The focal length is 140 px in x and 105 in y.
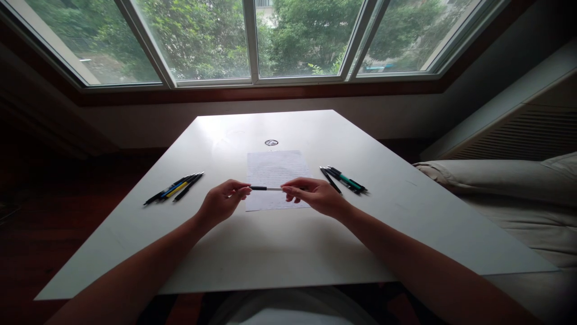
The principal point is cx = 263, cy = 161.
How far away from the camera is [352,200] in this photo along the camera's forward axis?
1.223 feet

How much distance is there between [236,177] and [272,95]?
1.30 meters

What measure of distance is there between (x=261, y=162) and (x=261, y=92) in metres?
1.16

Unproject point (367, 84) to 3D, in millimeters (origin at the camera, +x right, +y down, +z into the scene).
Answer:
(900, -881, 1212)

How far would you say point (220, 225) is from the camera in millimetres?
344

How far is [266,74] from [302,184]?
816.7 cm

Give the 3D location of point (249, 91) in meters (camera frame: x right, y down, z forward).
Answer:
(-0.127, -0.861, 1.297)

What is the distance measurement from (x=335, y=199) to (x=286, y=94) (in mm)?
1484

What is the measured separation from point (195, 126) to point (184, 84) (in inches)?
29.34

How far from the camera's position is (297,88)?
4.186 ft

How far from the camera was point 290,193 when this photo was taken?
283 millimetres

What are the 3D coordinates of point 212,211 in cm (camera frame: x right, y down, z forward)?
(-10.1, 12.9, 27.5)

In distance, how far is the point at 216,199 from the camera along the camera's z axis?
10.99 inches

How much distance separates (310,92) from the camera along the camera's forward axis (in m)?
1.35

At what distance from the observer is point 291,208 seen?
0.36 metres

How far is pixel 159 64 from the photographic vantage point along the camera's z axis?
101.4 centimetres

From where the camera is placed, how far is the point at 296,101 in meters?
1.49
